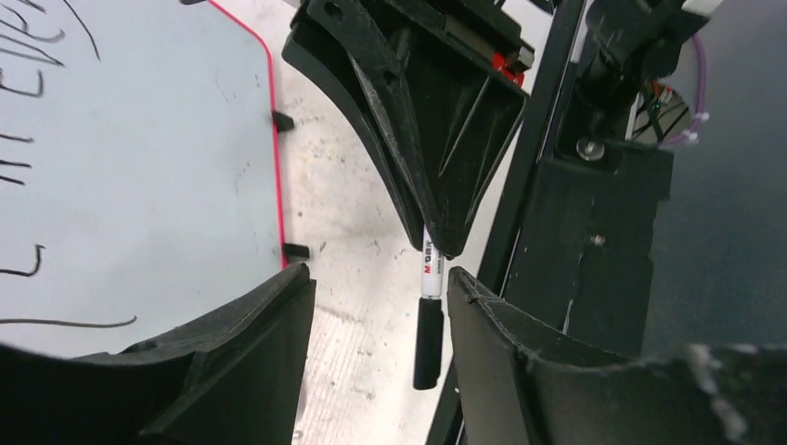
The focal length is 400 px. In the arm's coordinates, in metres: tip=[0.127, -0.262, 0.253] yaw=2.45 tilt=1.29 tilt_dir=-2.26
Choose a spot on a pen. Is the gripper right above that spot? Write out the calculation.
Pen: at (430, 303)
Spot straight below the gripper: (388, 348)
Offset right in the picture ~ 0.023 m
Offset up in the picture ~ -0.002 m
Picture right, in the arm's axes = (cos(yaw), sin(yaw)) = (cos(2.45), sin(2.45)) = (-0.770, 0.638)
Picture up, in the arm's axes = (-sin(yaw), cos(yaw)) = (-0.638, -0.770)
Move = offset right * picture right + offset up * picture up = 0.023 * (-0.770, 0.638) + (-0.002) * (-0.638, -0.770) = (-0.016, 0.016) m
Target = tip + move = (0.127, -0.262) + (-0.016, 0.016) = (0.111, -0.246) m
Length of the move = sqrt((-0.016)**2 + 0.016**2) = 0.023 m
Lined up (within 0.02 m)? 0.023 >= 0.02, so no
